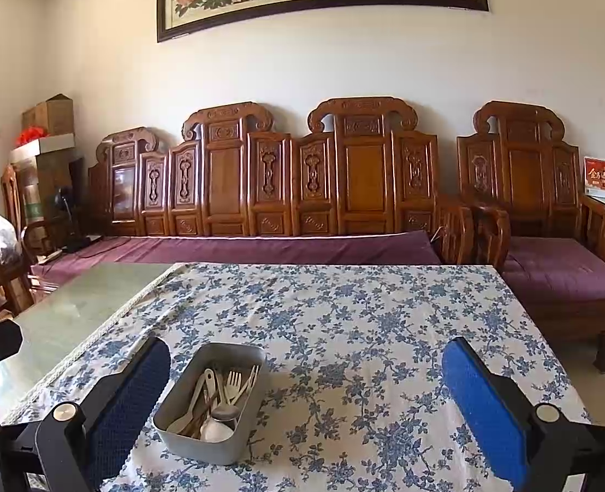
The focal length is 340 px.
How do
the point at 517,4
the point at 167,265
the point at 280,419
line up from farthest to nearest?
the point at 517,4, the point at 167,265, the point at 280,419

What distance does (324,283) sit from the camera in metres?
0.866

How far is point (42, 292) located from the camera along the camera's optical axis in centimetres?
144.3

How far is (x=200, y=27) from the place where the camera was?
1513 millimetres

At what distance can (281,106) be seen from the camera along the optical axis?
1.597m

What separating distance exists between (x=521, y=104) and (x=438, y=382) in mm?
1481

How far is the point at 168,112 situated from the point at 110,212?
2.390 ft

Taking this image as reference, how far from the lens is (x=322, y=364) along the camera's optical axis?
1.849ft

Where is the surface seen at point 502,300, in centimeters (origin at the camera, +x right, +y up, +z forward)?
(47.3, -12.9, 68.8)

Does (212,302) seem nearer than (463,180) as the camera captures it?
Yes

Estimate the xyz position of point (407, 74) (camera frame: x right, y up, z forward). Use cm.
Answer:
(50.3, 82.5, 141.5)

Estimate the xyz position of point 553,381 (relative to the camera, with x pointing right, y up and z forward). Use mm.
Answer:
(427, -230, 420)

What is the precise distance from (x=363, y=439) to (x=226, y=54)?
179.3 cm

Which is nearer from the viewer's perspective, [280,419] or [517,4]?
[280,419]

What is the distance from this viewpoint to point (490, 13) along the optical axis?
1.194 metres

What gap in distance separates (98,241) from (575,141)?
2775 mm

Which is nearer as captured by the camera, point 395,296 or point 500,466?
point 500,466

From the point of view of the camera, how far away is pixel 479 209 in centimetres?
101.9

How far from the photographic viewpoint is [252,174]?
1.650m

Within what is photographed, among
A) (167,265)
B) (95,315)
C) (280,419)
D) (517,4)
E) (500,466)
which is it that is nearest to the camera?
(500,466)

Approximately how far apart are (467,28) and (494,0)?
0.262 meters

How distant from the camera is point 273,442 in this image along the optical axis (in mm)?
407

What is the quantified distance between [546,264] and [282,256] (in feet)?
3.447
